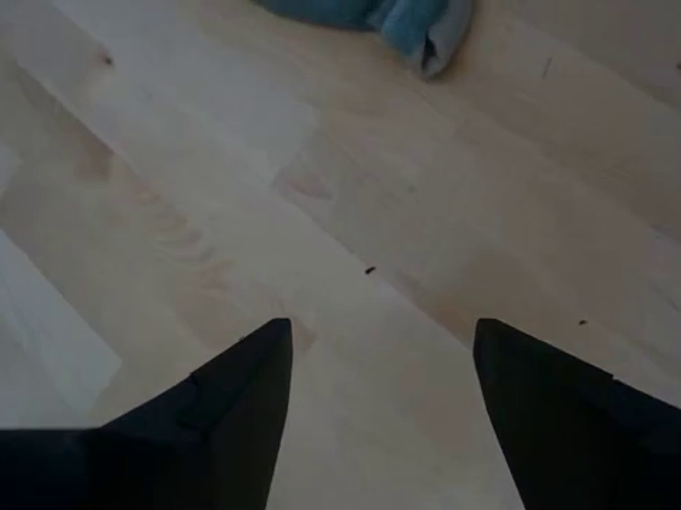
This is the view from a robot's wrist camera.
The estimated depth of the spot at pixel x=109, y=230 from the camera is 10.3 inches.
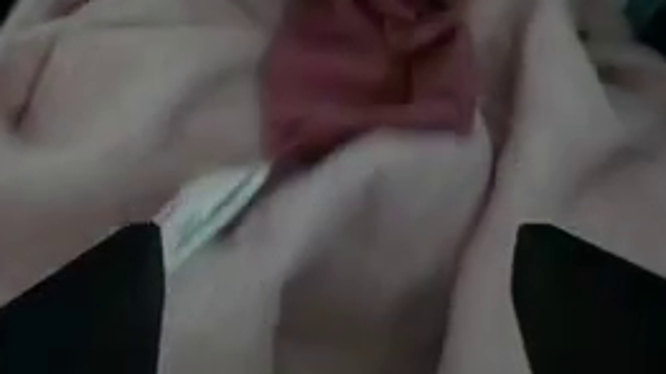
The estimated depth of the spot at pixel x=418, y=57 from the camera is 9.9 inches.
